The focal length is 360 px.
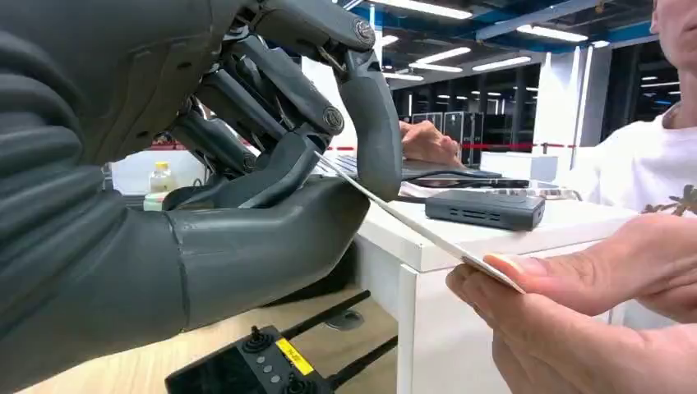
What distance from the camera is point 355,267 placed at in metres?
0.66

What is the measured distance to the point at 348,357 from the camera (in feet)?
1.52
